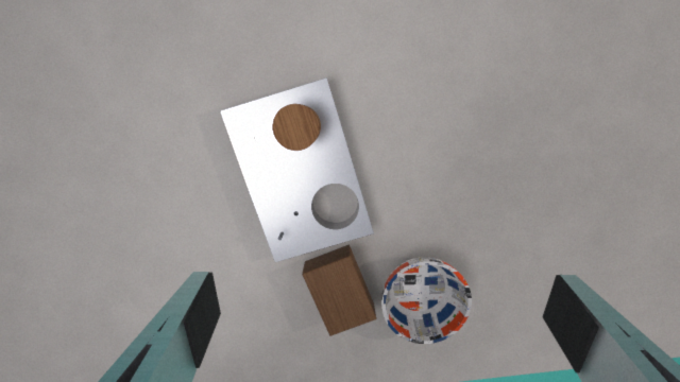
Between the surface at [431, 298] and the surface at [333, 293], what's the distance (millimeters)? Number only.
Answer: 132
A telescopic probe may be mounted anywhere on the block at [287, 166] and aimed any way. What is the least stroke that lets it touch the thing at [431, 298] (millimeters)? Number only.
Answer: 49
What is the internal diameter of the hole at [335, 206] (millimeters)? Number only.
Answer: 54
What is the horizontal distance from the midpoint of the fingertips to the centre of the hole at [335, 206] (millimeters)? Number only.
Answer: 56
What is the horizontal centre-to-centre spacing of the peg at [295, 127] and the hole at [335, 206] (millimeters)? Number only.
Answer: 98
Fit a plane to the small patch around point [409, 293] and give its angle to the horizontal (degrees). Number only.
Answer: 0
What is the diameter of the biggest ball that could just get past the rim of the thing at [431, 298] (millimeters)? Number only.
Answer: 95
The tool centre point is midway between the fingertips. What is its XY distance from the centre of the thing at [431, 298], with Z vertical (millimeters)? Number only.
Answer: 186
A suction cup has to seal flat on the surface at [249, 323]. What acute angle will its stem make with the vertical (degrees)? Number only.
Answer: 0
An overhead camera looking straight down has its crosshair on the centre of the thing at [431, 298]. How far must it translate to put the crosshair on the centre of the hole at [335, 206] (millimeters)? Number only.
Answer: 152
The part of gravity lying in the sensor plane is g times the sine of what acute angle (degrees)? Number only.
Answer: 11
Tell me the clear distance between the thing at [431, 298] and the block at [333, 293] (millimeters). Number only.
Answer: 10
